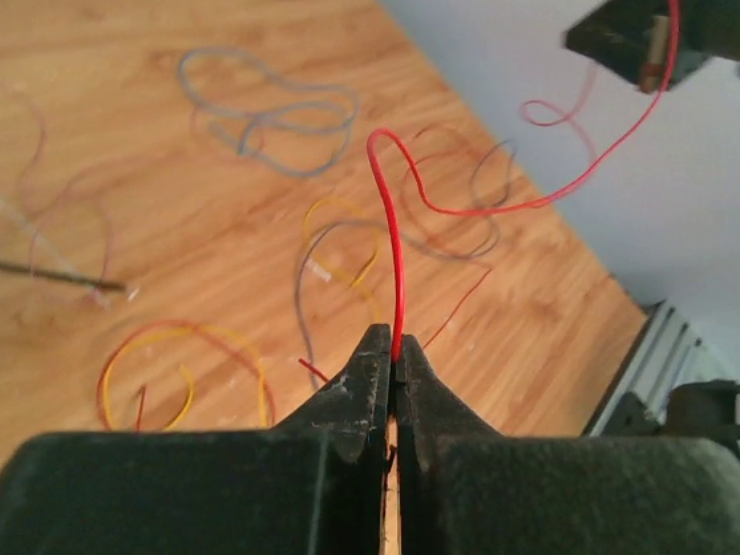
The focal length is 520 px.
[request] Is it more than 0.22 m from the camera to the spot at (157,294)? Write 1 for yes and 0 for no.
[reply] 1
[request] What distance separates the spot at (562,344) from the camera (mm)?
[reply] 585 mm
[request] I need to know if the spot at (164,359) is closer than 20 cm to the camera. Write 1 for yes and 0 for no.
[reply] 0
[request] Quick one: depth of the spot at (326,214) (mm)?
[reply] 513 mm
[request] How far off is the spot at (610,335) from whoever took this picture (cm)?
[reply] 63.6 cm
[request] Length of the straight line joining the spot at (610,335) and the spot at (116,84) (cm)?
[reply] 60.6 cm
